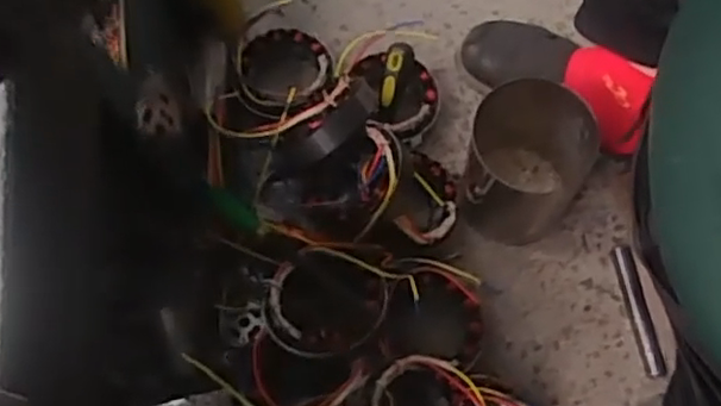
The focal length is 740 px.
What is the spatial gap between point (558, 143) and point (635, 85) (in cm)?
10.8

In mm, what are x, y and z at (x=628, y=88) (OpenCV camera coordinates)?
(283, -119, 752)

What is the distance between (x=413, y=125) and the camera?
0.832 meters

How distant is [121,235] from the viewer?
2.238 ft

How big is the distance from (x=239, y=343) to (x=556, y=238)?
0.359m

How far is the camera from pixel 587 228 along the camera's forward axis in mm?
819

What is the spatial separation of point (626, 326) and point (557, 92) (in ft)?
0.873

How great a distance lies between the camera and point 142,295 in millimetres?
714

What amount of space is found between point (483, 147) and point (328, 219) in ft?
0.768

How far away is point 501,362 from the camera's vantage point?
771 millimetres

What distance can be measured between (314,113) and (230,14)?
260 mm

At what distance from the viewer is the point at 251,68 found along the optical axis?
90.3cm

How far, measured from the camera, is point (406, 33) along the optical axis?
87.6 centimetres

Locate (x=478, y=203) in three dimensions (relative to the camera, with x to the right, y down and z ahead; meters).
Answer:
(0.134, 0.000, 0.811)

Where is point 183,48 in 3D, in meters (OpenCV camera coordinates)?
(-0.196, -0.176, 0.866)

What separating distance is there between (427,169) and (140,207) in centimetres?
30.0

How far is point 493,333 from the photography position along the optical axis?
781 millimetres

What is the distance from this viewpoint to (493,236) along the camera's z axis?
0.828 metres
